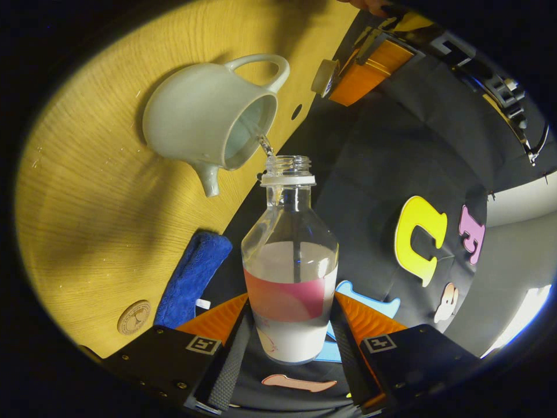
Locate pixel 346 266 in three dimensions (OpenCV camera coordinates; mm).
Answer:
(192, 188, 475)

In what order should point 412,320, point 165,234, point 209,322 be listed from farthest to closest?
point 412,320 > point 165,234 > point 209,322

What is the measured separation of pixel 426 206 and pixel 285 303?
2.312 ft

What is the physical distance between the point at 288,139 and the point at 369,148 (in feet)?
0.908

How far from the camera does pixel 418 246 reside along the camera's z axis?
1.625 feet

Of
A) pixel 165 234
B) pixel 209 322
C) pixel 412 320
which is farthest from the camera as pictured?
pixel 412 320

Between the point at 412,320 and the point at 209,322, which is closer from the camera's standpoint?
the point at 209,322

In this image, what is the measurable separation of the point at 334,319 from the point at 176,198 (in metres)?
0.205

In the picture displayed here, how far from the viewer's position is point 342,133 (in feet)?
1.753

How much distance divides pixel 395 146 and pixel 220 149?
2.176 feet

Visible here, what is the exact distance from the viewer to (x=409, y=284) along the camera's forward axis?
48.6 centimetres

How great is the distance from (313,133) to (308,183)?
0.536 meters

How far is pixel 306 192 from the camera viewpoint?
0.097 m

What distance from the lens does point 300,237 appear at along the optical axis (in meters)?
0.089

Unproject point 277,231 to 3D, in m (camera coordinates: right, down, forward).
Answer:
(0.000, 0.013, 0.092)

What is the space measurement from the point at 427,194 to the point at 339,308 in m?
0.705

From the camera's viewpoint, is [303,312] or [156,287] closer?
[303,312]

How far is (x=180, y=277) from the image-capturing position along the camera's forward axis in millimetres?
238

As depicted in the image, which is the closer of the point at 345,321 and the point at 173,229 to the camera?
the point at 345,321

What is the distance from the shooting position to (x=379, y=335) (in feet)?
0.203

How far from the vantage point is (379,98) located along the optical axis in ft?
1.512

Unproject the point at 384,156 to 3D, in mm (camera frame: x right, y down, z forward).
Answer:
(362, -210, 533)

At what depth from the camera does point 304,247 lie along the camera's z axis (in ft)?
0.286
